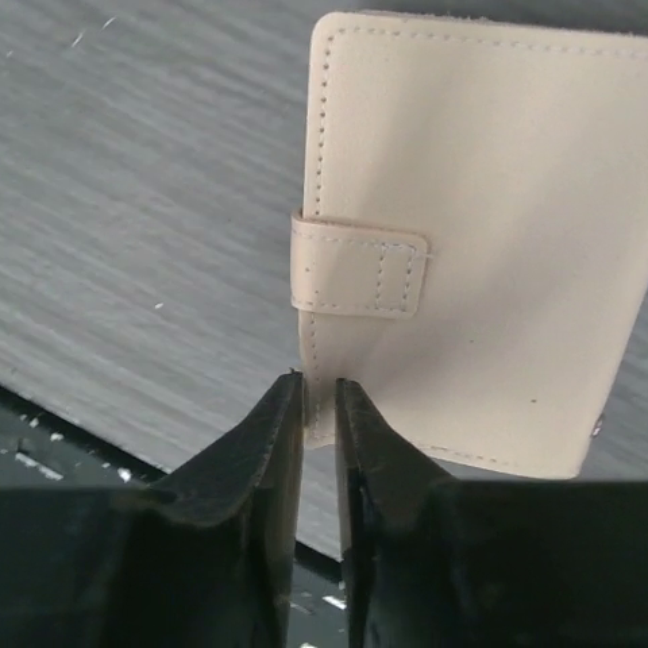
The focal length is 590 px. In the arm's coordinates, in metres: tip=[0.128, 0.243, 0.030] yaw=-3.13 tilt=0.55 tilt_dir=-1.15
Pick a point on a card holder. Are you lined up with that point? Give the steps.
Card holder: at (502, 138)
Going straight down, the gripper lands at: (313, 392)
Gap right in the image ≈ 0.039 m
Gap up in the image ≈ 0.064 m
Image right, in the arm's axes = (cos(yaw), sin(yaw)) = (cos(-3.13), sin(-3.13)) = (-1.000, -0.012)
Image up, in the arm's axes = (-sin(yaw), cos(yaw)) = (0.012, -1.000)
Move = gap right × image right + gap up × image up = 0.039 × (-1.000, -0.012) + 0.064 × (0.012, -1.000) = (-0.038, -0.064) m
Goal = tip + move = (0.128, 0.243) + (-0.038, -0.064) = (0.090, 0.179) m
Distance to move = √((-0.038)² + (-0.064)²) = 0.074 m
Lined up (within 0.02 m)? 0.074 ≥ 0.02, so no
